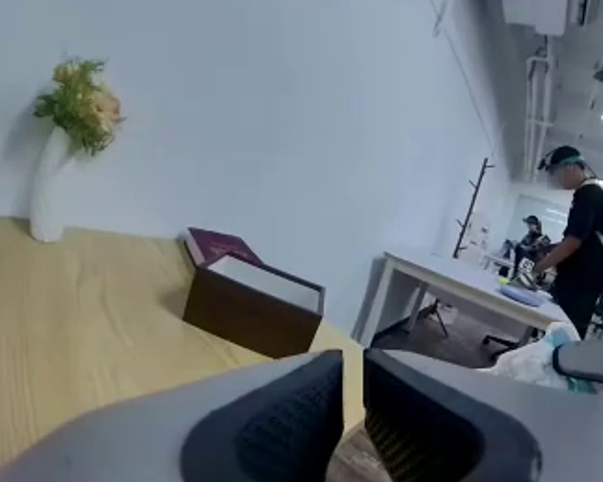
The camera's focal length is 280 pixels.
Prompt: Camera distance of the point at (343, 170)?
Response: The picture puts the point at (343, 170) at a depth of 1061mm.

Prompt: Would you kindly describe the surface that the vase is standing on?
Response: It is standing on a light wood-grain tabletop.

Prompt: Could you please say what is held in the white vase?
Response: A bunch of flowers and greenery

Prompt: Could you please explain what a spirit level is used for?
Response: A spirit level is used to check whether a surface is perfectly horizontal or vertical.

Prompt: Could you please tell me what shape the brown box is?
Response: The brown box is rectangular.

Prompt: Which is nearer to the camera, would you say: the point at (533, 203) or the spot at (252, 309)?
Response: Measured from the camera, the closer of the point at (533, 203) and the spot at (252, 309) is the spot at (252, 309).

Prompt: Tell me how far into the scene the point at (302, 378) sits, measured from the camera.
Response: From where the picture was taken, the point at (302, 378) is about 88mm away.

